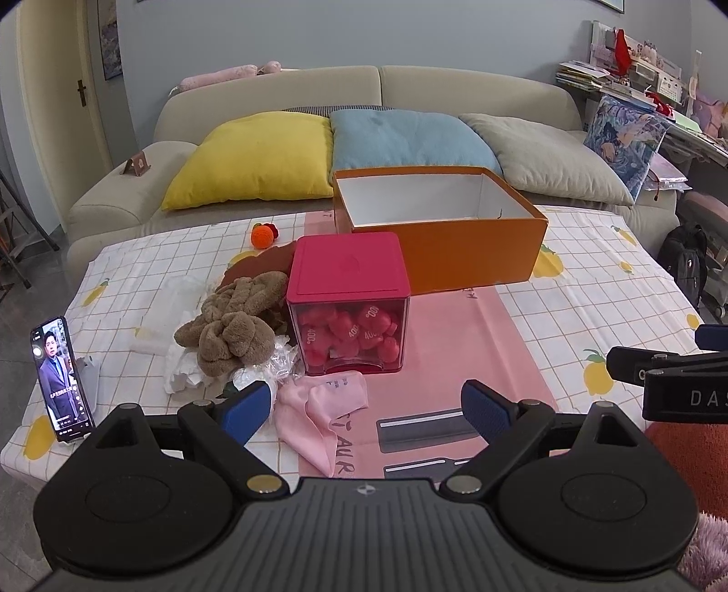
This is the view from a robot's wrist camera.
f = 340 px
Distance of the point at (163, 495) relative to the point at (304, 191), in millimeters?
698 millimeters
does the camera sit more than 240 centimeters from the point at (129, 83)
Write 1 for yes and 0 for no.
0
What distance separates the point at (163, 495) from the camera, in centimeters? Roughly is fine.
5 centimeters
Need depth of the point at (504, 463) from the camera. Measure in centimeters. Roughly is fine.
7 centimeters
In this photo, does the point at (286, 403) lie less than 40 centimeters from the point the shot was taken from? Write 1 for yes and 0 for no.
1
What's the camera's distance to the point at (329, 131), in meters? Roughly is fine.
0.84 meters
